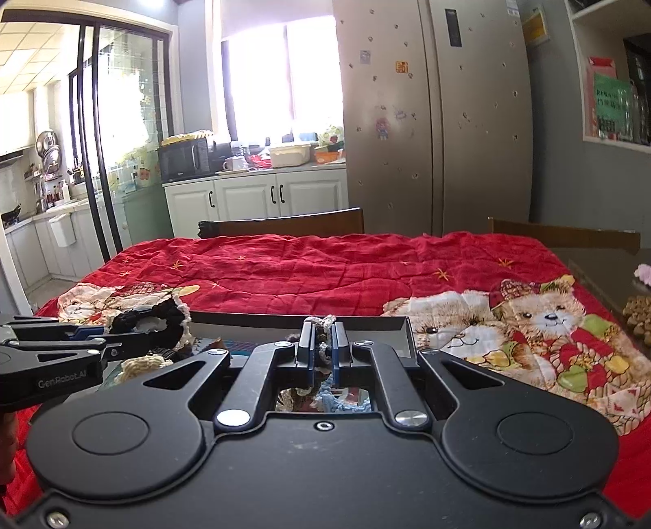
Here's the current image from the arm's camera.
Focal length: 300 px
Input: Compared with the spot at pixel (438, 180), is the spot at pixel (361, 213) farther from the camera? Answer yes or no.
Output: no
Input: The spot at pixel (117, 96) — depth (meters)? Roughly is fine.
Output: 1.6 m
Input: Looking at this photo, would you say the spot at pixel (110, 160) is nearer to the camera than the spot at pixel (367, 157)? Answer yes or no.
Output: no
